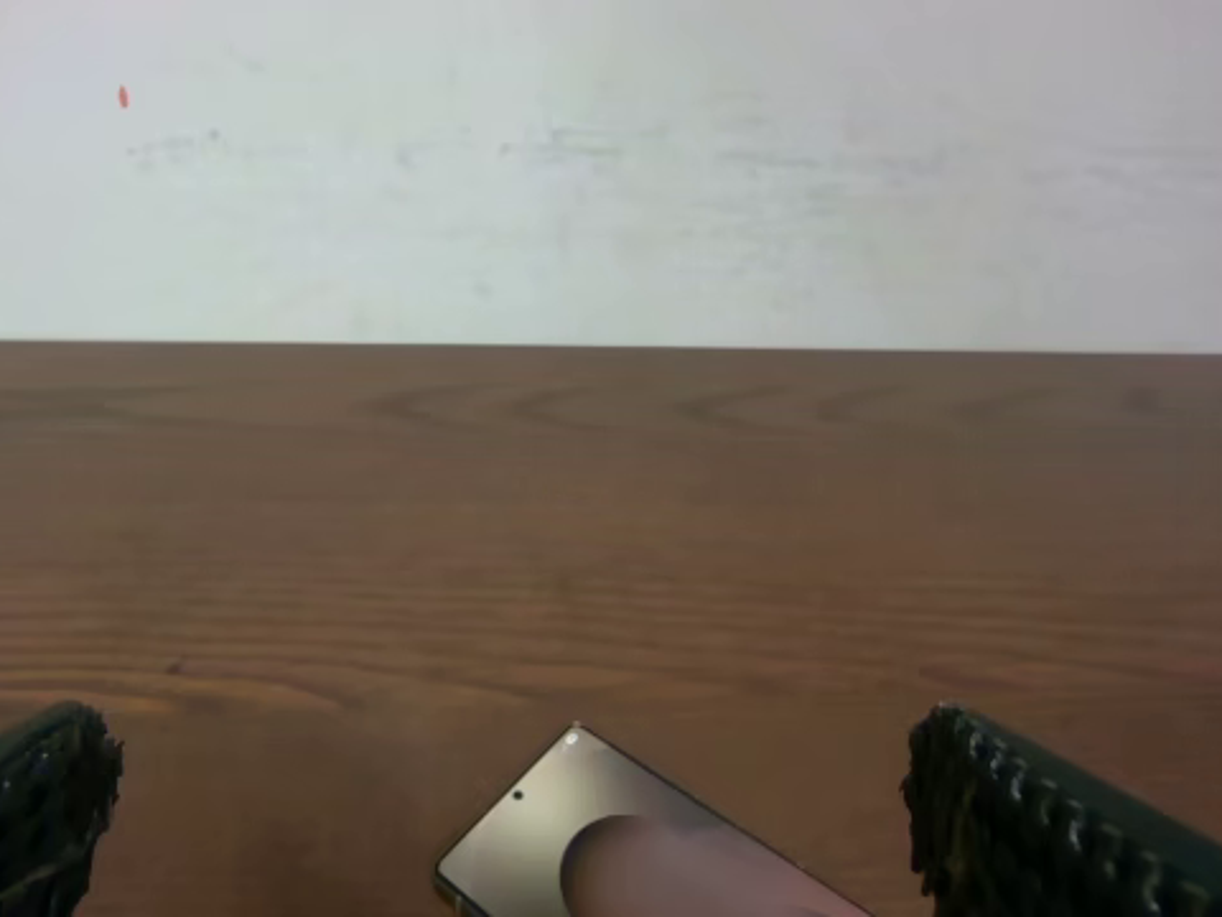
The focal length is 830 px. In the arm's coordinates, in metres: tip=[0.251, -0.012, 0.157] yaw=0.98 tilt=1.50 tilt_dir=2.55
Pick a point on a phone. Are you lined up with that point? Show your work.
Phone: pixel (594, 844)
Spot straight below the gripper: below the image
Offset right in the image ≈ 0.033 m
Offset up in the image ≈ 0.100 m
Image right, in the arm's axes = (cos(yaw), sin(yaw)) = (cos(0.98), sin(0.98)) = (0.557, 0.830)
Image up, in the arm's axes = (-sin(yaw), cos(yaw)) = (-0.830, 0.557)
Move = offset right · image right + offset up · image up = 0.033 · (0.557, 0.830) + 0.100 · (-0.830, 0.557) = (-0.065, 0.083) m
New position = tip + move = (0.251, -0.012) + (-0.065, 0.083) = (0.186, 0.071) m
Distance to move = √((-0.065)² + 0.083²) = 0.105 m
Lined up (within 0.02 m)? 0.105 ≥ 0.02, so no
